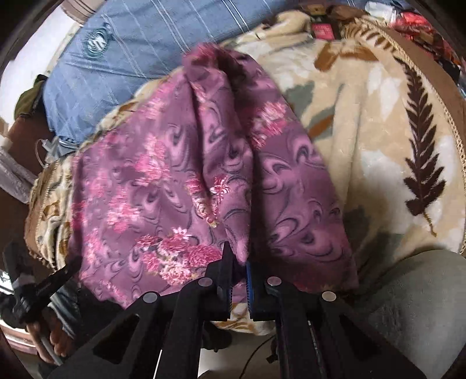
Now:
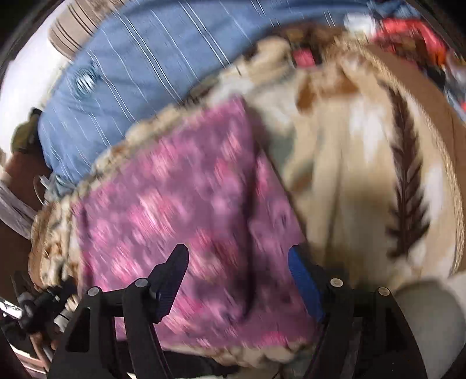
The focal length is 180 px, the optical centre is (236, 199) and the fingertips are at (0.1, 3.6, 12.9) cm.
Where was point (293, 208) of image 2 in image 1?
[314, 146]
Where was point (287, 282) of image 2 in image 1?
[309, 218]
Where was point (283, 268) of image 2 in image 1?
[303, 204]
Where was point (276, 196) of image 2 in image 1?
[296, 132]
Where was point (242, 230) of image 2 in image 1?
[250, 162]
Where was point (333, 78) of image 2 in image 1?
[352, 46]
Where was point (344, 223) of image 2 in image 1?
[364, 167]
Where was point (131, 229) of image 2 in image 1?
[134, 176]
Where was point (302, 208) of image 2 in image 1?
[322, 148]
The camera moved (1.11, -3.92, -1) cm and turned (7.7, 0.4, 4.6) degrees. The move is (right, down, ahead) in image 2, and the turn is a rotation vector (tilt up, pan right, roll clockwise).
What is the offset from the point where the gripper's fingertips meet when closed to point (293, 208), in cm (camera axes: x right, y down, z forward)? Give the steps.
In image 1: (314, 146)
Lens distortion: too large to triangulate
Estimated depth ≈ 16.5 cm
Right of the camera ≈ 5.4 cm
Down from the camera ≈ 0.9 cm
From the fingertips = (right, down, depth) − fingertips = (5.4, 0.9, 16.5) − (0.1, 3.6, 12.9) = (5.3, -2.7, 3.6) cm
If I closed now, would that point be between the fingertips? no
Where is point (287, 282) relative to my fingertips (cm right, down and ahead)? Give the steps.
In image 1: (309, 218)
Lens distortion: too large to triangulate
Estimated depth ≈ 13.5 cm
Right of the camera ≈ 4.3 cm
Down from the camera ≈ 7.0 cm
From the fingertips = (right, down, depth) − fingertips = (4.3, 7.0, 13.5) − (0.1, 3.6, 12.9) = (4.2, 3.4, 0.6) cm
If I closed now, would that point be between the fingertips? no
